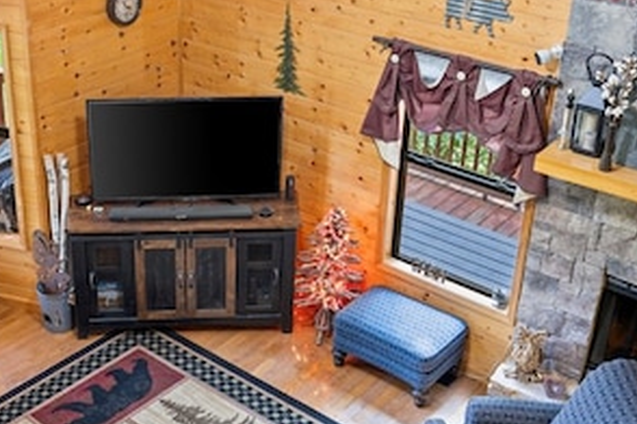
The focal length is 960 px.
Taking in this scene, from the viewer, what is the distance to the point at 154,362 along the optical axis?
637cm

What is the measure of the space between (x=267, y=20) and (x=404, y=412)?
273 cm

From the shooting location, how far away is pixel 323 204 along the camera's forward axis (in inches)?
270

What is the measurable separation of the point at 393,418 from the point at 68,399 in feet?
6.64

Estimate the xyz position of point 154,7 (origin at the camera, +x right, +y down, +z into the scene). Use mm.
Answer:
(-1182, -1482, 6826)

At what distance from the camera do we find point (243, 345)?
6631 millimetres

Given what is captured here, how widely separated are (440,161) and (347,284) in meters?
1.12

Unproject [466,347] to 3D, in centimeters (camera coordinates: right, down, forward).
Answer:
(95, 87, 643)

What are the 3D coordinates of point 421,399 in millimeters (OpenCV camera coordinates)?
(624, 1155, 6127)

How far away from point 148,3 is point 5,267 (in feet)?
7.16

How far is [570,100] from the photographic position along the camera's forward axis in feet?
17.3

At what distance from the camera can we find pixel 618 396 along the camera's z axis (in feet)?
15.7

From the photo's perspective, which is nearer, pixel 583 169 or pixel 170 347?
pixel 583 169

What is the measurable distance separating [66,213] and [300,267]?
170cm

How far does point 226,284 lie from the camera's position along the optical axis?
6585 millimetres

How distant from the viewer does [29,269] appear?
6767mm

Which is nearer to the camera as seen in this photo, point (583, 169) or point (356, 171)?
point (583, 169)

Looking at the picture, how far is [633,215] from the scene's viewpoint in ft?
17.5

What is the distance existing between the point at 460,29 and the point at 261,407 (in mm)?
2602

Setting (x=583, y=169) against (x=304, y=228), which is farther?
(x=304, y=228)

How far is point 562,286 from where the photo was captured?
5.74 m
